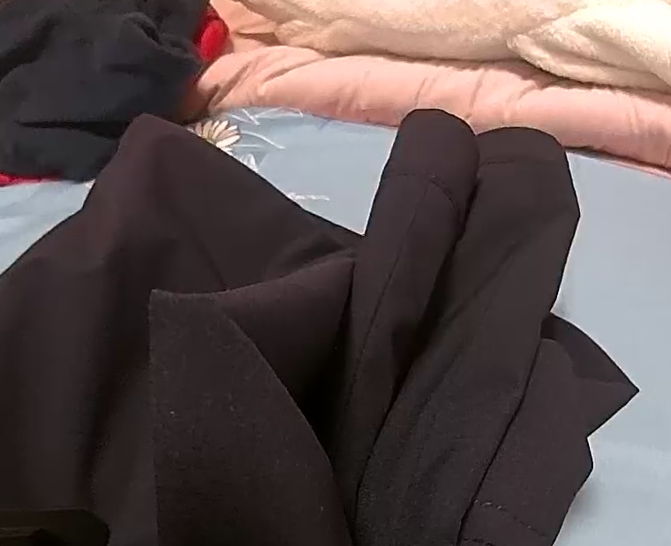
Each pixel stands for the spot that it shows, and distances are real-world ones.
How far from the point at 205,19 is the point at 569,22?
1.200 ft

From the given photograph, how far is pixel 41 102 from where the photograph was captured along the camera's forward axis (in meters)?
0.472

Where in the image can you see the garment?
(273, 355)

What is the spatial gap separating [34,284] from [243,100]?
42.1cm

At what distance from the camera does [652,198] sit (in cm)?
38.1

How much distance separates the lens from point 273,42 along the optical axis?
1.925 feet

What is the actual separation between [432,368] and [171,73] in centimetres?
42.8

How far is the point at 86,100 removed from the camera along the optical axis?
0.460 m

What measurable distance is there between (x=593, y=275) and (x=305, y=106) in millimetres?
336

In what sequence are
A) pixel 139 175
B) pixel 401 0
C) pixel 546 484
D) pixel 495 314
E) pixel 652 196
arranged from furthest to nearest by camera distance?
pixel 401 0 → pixel 652 196 → pixel 139 175 → pixel 495 314 → pixel 546 484

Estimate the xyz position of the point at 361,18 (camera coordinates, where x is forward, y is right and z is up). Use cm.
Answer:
(49.3, 2.2, 25.1)

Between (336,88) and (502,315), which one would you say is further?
(336,88)

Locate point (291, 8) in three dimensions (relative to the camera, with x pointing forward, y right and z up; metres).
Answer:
(0.532, -0.047, 0.283)

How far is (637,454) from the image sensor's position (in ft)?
0.611

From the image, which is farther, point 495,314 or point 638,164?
point 638,164

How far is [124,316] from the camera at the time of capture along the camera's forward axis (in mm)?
163

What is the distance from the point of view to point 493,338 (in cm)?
11.7

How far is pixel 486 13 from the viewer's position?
0.437 m
